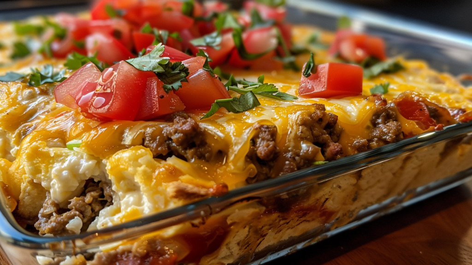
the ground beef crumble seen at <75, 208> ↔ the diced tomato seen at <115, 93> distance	3.4 cm
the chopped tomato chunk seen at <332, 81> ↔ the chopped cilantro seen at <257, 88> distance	2.5 cm
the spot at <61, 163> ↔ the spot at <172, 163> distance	3.2 cm
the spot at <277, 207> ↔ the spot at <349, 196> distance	2.7 cm
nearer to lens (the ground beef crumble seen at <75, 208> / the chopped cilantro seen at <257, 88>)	the ground beef crumble
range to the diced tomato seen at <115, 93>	15.2 cm
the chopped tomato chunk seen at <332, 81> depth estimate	17.4 cm
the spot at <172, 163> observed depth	14.4 cm
